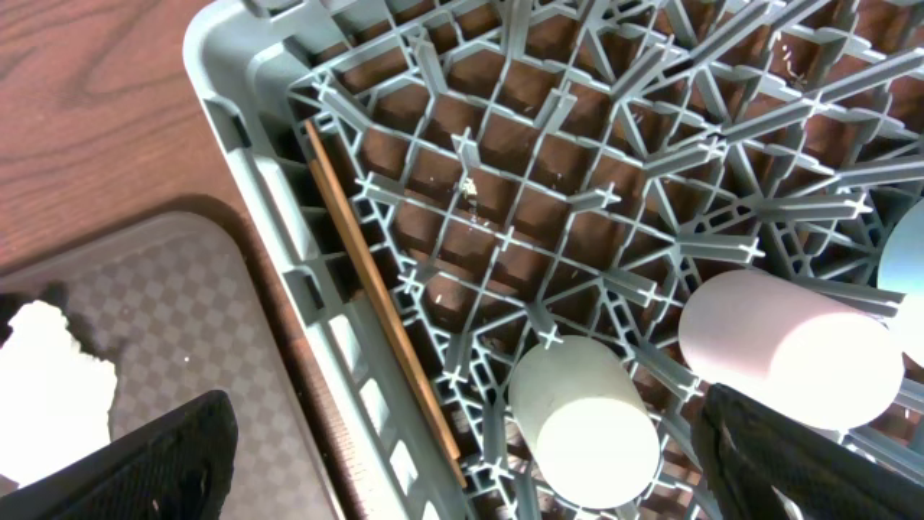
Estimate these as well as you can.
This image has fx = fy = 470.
1. In a photo editor, should I drag the white cup seen at [575, 402] left or right to bring it horizontally closer to the white tissue seen at [55, 380]?
left
2. With a barrier placed midway between the white tissue seen at [55, 380] and the white cup seen at [575, 402], which side of it in the image, right or left, would the arm reach to grab the white tissue seen at [55, 380]?
left
3. Stitching this image onto the left end of a panorama, would the grey rack seen at [774, 204] sit nearer the stitch line than the far edge?
yes
